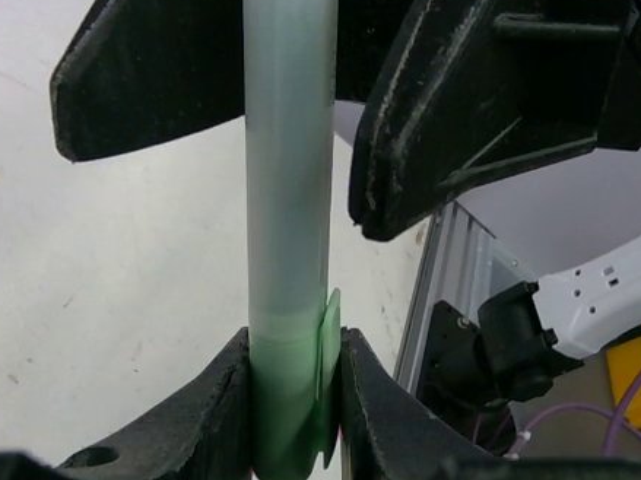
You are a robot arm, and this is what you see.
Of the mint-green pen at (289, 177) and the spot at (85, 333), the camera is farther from the spot at (85, 333).
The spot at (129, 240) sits 45.2 centimetres from the camera.
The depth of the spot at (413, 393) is 53.7 centimetres.
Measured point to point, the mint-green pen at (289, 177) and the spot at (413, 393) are 47.5 centimetres apart.
